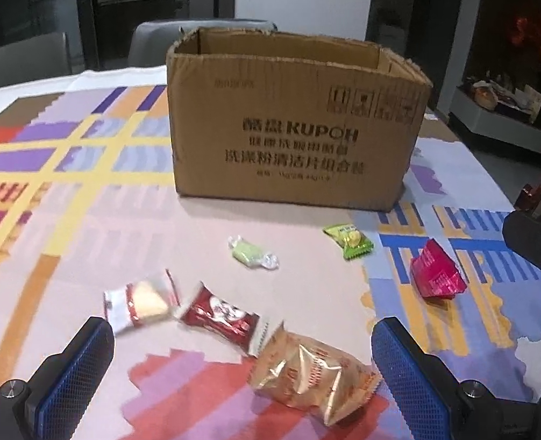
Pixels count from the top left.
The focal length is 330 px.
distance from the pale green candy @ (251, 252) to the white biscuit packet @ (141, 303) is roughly 10.1 centimeters
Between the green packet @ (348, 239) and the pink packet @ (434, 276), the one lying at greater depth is the green packet.
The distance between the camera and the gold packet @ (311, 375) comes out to 18.0 centimeters.
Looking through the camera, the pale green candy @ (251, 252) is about 28.0 centimeters away.
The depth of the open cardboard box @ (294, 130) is 28.3 centimeters.
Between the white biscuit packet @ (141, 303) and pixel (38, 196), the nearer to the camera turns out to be the white biscuit packet @ (141, 303).
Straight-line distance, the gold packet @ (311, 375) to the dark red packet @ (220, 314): 7.8 centimeters.
